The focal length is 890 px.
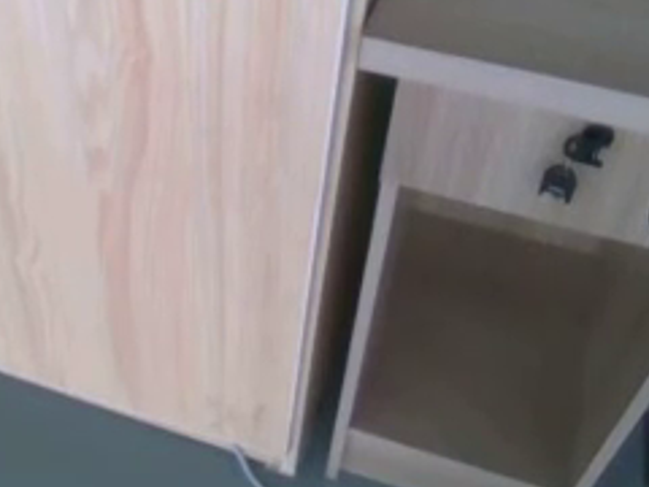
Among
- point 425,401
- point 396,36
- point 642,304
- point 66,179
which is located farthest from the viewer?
point 425,401

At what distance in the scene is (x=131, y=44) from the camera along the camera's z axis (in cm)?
66.4

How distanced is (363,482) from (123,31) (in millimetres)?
681

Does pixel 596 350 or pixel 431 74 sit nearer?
pixel 431 74

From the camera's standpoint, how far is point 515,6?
2.143 feet

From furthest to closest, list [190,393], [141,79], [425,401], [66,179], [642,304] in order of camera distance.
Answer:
[425,401] > [190,393] > [642,304] > [66,179] > [141,79]

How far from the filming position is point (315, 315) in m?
0.841

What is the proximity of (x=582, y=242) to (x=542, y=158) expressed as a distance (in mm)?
600

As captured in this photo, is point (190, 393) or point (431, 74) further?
point (190, 393)

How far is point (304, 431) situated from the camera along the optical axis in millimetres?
1033

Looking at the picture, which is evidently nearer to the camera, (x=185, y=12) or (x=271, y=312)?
(x=185, y=12)

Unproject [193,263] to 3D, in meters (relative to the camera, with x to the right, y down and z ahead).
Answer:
(-0.124, 0.021, 0.829)

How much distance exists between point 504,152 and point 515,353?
0.514 m

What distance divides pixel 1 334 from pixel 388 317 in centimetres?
47.4

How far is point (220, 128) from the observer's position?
0.702m

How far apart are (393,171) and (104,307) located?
0.375 meters

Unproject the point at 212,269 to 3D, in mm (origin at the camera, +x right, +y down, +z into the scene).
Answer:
(-106, 26, 828)

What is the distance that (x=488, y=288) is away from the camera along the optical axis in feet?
3.874

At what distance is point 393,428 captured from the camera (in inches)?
41.36

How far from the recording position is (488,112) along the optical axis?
642 millimetres

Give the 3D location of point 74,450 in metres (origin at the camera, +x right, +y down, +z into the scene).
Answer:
(-0.317, 0.265, 1.098)

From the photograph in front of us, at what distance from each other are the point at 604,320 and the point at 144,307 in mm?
526

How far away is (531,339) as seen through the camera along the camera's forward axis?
1.140m
